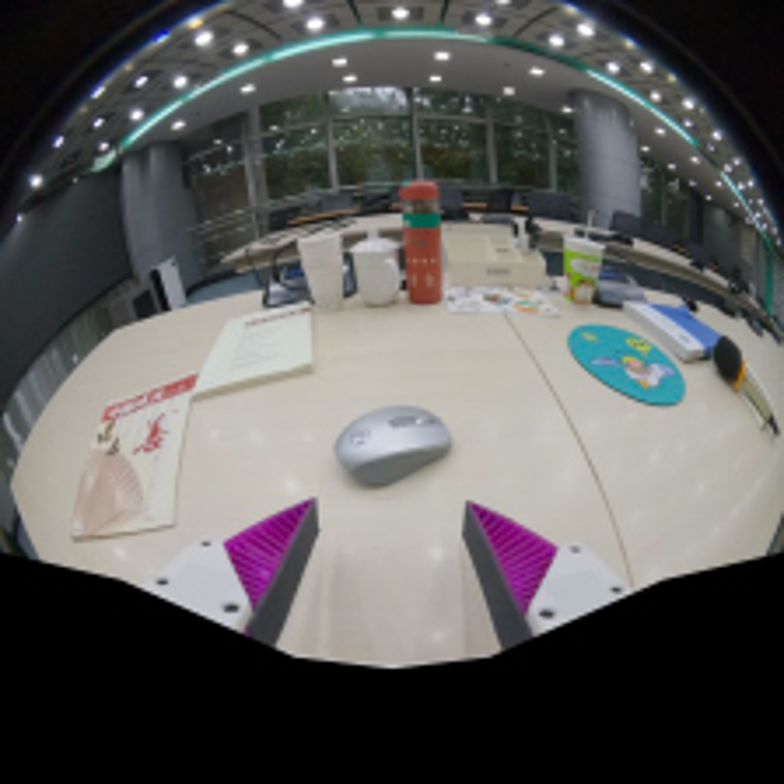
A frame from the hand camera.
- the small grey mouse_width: 3.4 inches.
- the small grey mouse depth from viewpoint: 9.3 inches.
